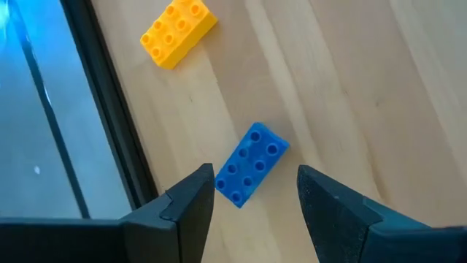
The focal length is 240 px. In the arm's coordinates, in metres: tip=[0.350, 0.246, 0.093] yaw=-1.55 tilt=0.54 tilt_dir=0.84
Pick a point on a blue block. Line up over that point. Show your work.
Blue block: at (252, 164)
Spot straight below the gripper: (293, 158)
Error right in the picture: about -0.029 m
Error up in the picture: about -0.003 m
Picture right, in the arm's axes = (cos(yaw), sin(yaw)) = (cos(-1.55), sin(-1.55)) = (0.021, -1.000)
Picture up, in the arm's axes = (-sin(yaw), cos(yaw)) = (1.000, 0.021)
Move = error right * picture right + error up * picture up = -0.029 * (0.021, -1.000) + (-0.003) * (1.000, 0.021) = (-0.004, 0.029) m
Target = tip + move = (0.350, 0.246) + (-0.004, 0.029) = (0.346, 0.275) m
Length of the move = sqrt((-0.004)^2 + 0.029^2) = 0.029 m
Lined up before the move (within 0.02 m)? 0.029 >= 0.02, so no
